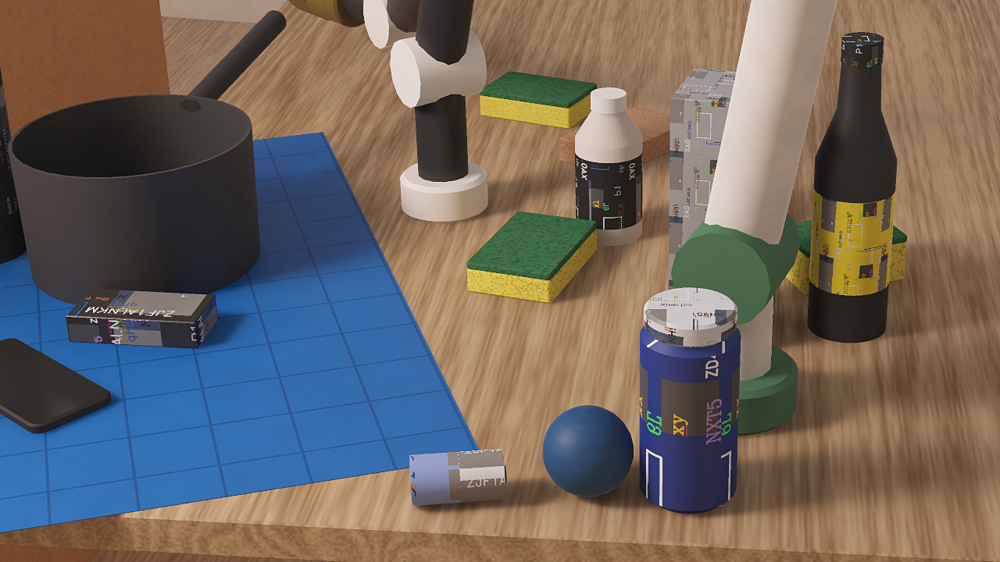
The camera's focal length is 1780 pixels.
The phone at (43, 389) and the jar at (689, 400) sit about 0.50 metres from each other.
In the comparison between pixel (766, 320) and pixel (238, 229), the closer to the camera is pixel (766, 320).
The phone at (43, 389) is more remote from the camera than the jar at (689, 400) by 0.20 metres.
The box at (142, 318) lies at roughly 1.37 metres from the camera.
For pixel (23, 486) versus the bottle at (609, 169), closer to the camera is pixel (23, 486).
